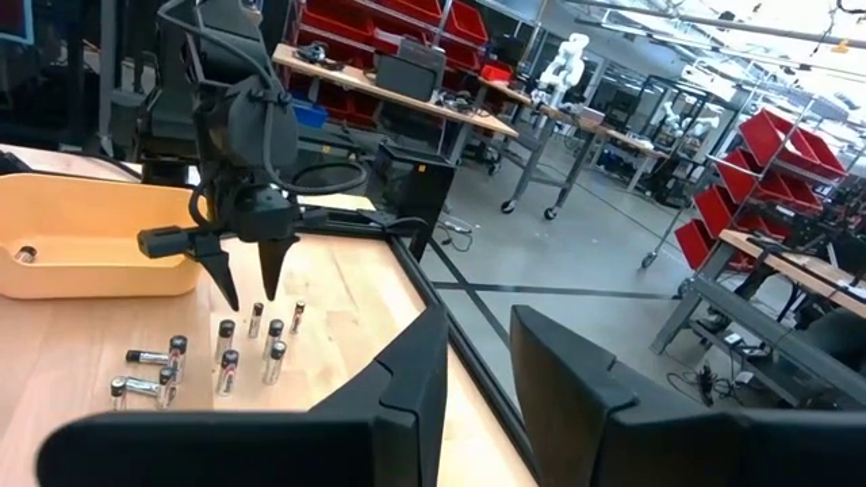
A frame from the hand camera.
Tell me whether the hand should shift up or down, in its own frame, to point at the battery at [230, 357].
You'd move down.
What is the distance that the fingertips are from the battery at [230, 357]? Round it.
Around 0.35 m to the battery at [230, 357].
